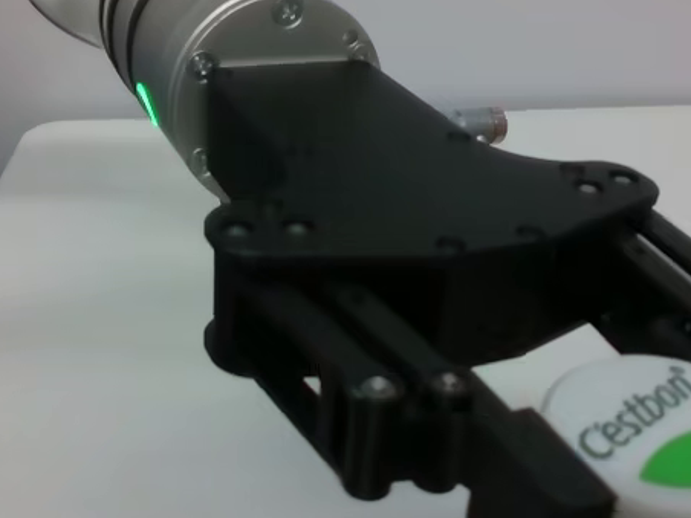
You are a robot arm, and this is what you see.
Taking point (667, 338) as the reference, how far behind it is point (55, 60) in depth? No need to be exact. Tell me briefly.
Roughly 51 centimeters.

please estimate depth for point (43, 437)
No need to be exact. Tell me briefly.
Maybe 41 centimeters.

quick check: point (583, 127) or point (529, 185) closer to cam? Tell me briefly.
Point (529, 185) sits closer.

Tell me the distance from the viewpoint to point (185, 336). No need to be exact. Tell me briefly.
Roughly 48 centimeters.

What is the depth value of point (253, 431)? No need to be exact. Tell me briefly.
It's 42 centimeters away.

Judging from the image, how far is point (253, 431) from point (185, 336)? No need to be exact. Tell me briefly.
roughly 8 centimeters

